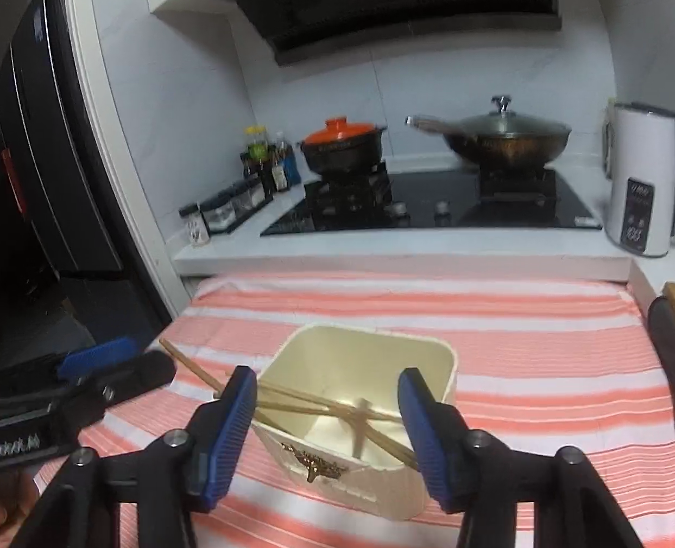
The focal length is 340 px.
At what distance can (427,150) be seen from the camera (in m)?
1.004

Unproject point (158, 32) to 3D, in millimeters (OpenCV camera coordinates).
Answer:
(-509, -712, 675)

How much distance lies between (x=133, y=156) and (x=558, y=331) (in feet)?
3.098

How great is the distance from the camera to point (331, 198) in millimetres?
831

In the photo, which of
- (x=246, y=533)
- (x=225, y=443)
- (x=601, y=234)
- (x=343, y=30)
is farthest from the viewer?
(x=343, y=30)

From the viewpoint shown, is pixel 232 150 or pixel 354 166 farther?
pixel 232 150

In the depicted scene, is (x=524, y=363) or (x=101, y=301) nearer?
(x=524, y=363)

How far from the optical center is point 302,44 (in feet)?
2.769

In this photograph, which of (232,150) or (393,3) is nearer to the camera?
(393,3)

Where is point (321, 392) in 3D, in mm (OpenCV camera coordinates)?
(-17, 129, 349)

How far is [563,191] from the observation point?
2.108ft

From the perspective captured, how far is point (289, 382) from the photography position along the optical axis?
309 mm

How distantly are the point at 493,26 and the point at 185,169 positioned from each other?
3.251ft

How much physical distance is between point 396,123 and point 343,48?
0.306 meters

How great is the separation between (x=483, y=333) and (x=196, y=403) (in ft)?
1.370

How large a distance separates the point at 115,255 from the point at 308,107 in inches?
31.26

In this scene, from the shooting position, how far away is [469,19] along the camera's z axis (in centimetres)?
67.9

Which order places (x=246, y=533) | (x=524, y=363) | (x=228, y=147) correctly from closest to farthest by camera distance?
(x=246, y=533) < (x=524, y=363) < (x=228, y=147)

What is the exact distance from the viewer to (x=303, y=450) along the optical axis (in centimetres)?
21.9

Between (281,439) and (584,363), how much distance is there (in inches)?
14.50

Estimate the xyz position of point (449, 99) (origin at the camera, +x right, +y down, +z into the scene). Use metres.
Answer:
(0.348, -0.538, 0.884)

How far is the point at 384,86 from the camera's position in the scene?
93.2 cm

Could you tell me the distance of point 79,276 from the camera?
106.2 cm
